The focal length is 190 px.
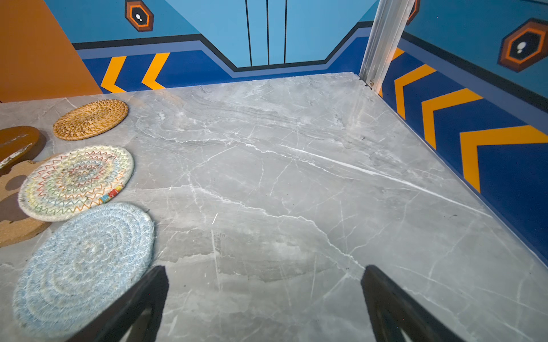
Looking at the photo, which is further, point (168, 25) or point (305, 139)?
point (168, 25)

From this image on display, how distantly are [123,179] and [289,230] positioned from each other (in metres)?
0.20

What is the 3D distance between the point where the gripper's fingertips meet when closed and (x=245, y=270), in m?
0.08

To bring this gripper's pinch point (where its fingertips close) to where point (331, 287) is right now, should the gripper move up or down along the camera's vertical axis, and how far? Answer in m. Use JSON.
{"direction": "down", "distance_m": 0.042}

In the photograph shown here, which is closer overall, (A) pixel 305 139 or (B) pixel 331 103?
(A) pixel 305 139

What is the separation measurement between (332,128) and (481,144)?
19.2 centimetres

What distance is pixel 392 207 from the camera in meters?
0.20

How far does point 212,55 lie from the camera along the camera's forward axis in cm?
39.1

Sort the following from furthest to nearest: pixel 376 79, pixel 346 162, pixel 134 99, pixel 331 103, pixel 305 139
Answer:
1. pixel 376 79
2. pixel 134 99
3. pixel 331 103
4. pixel 305 139
5. pixel 346 162

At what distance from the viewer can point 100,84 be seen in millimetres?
401

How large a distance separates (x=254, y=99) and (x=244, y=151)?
0.13 meters

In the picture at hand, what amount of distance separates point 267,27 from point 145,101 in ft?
0.88

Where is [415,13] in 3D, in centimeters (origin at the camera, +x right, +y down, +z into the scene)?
(25.5, -24.6, 33.1)

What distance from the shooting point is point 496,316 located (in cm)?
14.2

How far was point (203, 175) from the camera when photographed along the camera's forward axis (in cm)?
23.6

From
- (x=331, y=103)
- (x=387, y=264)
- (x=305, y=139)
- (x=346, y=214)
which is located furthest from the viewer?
(x=331, y=103)

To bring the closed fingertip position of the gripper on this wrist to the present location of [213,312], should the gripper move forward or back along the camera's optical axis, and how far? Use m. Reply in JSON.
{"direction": "forward", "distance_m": 0.054}

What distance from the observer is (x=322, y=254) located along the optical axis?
6.81 inches

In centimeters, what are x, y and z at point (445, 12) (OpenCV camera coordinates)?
(26.3, -21.1, 28.3)

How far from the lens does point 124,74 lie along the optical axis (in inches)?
15.51

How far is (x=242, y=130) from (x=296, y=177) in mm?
116

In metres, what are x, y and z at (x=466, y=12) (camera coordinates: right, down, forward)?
(0.267, -0.193, 0.258)

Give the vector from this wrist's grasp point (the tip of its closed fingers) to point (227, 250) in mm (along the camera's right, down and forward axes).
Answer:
(-36, 23, 82)

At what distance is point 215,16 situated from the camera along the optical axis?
349 mm

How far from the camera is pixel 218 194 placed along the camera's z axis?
213 millimetres

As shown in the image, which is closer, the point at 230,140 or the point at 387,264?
the point at 387,264

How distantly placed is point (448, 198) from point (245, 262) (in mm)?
223
